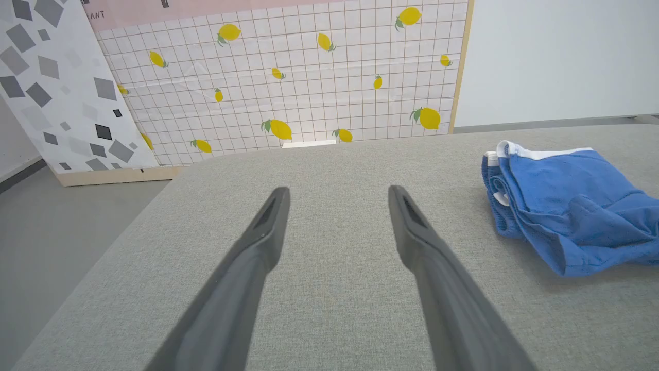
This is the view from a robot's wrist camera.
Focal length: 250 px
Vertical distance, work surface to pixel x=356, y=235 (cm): 0.0
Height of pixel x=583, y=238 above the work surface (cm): 3.7
